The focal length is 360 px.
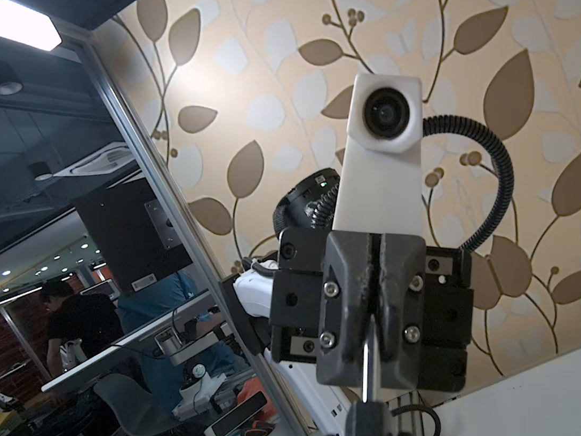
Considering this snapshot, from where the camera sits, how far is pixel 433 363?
6.24 inches

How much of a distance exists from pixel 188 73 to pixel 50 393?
26.36 inches

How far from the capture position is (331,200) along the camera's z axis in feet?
0.836

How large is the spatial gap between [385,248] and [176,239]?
0.891m

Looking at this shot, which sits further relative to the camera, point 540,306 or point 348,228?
point 540,306

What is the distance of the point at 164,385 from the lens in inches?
56.38

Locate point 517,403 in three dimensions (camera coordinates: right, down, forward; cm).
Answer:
(41.3, 31.8, 56.2)

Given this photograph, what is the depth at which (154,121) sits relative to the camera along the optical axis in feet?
2.742

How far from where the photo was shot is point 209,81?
78.9 centimetres

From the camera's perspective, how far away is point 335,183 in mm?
266

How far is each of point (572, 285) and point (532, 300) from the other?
0.280 ft

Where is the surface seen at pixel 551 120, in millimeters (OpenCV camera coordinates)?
(499, -178, 612)

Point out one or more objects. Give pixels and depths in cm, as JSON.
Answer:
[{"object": "small black padlock", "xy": [366, 420], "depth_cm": 7.9}]

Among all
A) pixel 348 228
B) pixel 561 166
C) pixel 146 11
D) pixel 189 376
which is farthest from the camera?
pixel 189 376

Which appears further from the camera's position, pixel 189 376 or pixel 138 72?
pixel 189 376

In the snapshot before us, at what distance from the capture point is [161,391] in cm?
143.3

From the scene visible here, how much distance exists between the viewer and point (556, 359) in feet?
1.954

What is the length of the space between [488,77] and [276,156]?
44.0cm
